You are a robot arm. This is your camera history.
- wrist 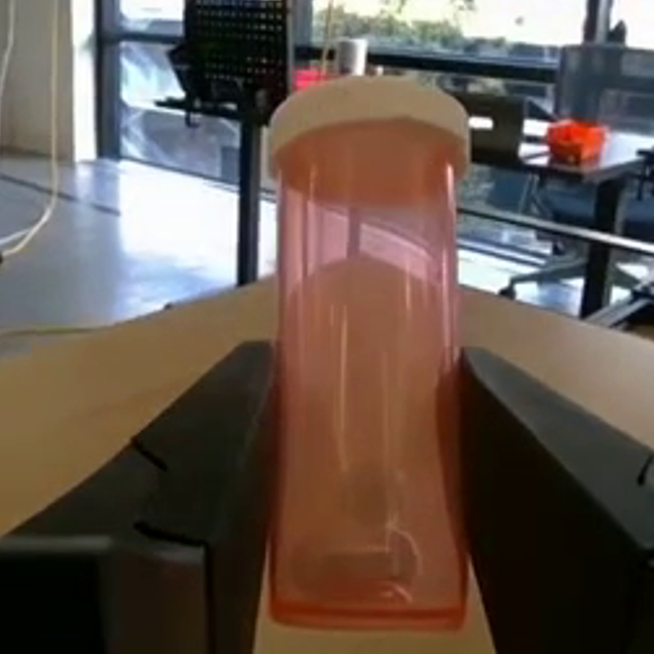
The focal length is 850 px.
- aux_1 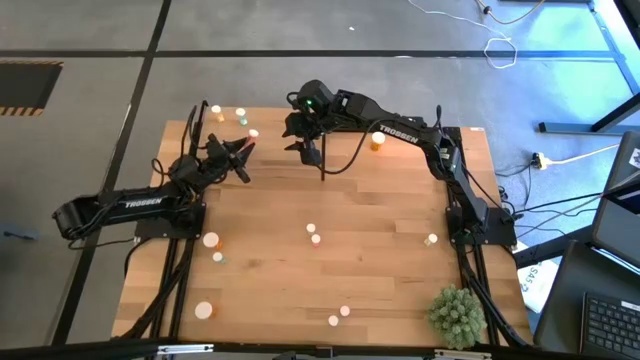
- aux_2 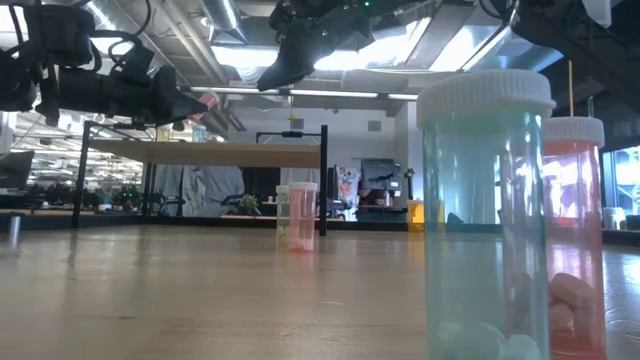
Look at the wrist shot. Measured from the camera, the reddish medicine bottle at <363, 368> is 98 mm away.
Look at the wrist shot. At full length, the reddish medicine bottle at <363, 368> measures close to 66 mm.
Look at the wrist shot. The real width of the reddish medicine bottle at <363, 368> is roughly 22 mm.
